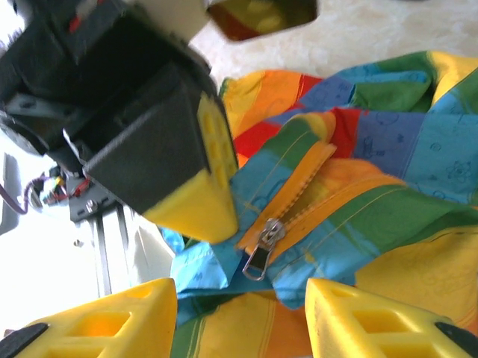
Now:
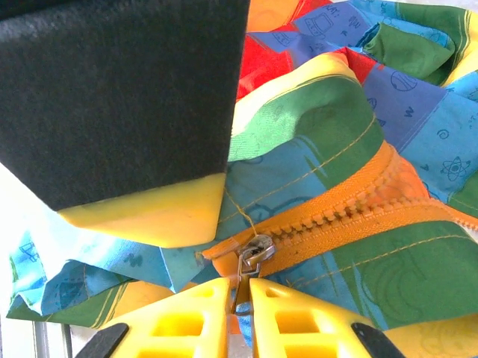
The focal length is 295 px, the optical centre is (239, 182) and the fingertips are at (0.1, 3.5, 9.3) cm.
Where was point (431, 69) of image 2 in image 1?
[413, 101]
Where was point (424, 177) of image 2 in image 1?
[436, 186]
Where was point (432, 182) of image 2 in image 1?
[446, 188]
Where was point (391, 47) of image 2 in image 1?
[371, 96]
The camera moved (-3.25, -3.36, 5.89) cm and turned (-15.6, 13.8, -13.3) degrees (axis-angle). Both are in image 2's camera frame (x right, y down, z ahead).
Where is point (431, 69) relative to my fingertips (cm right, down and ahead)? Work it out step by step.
Same point in image 1: (413, 101)
Lens distortion: small
Corrected for the turn = (413, 101) rotated by (15.6, -13.8, 13.3) degrees = (361, 57)
Shift in x = 361 - 431 = -70 px
Pixels from centre = 361 - 239 = 122 px
Depth = (focal length * move right - pixels from centre * move ahead) / shift = (295 * (-3.25) - 122 * 5.89) / (-70) = (-958.75 - 718.58) / (-70) = -1677.33 / (-70) = 24.0 cm
Right of the camera ~ 15.9 cm
Down from the camera ~ -9.3 cm
Offset = (right, down, depth) - fingertips = (15.9, -9.3, 24.0) - (0.1, 3.5, 9.3) = (15.8, -12.8, 14.7) cm
Between the fingers? no
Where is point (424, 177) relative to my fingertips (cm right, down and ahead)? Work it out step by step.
Same point in image 1: (436, 186)
Lens distortion: small
Corrected for the turn = (436, 186) rotated by (15.6, -13.8, 13.3) degrees = (352, 142)
Shift in x = 352 - 424 = -72 px
Pixels from centre = 352 - 239 = 113 px
Depth = (focal length * move right - pixels from centre * move ahead) / shift = (295 * (-3.25) - 113 * 5.89) / (-72) = (-958.75 - 665.57) / (-72) = -1624.32 / (-72) = 22.6 cm
Right of the camera ~ 14.4 cm
Down from the camera ~ -0.4 cm
Offset = (right, down, depth) - fingertips = (14.4, -0.4, 22.6) - (0.1, 3.5, 9.3) = (14.3, -3.9, 13.3) cm
Between the fingers? no
